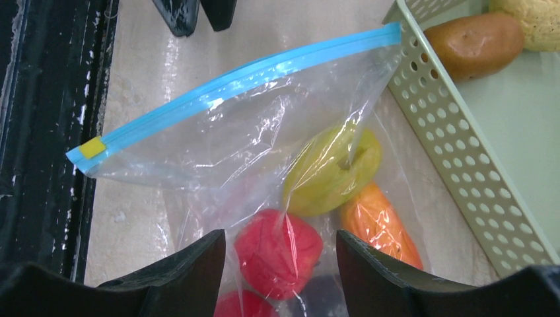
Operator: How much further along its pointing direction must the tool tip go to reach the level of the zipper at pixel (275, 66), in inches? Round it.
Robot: about 3 in
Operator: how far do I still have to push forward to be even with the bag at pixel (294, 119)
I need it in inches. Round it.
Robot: about 3 in
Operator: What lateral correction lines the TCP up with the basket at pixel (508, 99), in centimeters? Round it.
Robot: right: 24 cm
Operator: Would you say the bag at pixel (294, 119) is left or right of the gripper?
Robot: right
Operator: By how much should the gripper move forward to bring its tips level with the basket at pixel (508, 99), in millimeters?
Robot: about 176 mm
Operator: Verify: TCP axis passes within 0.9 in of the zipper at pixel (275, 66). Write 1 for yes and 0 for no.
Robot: 0
